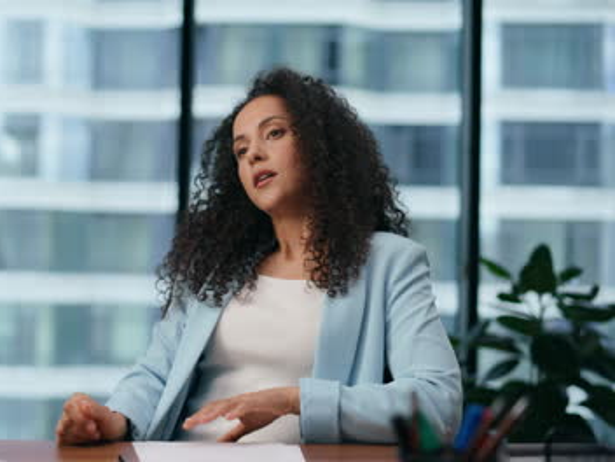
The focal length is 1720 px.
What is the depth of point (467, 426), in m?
1.662
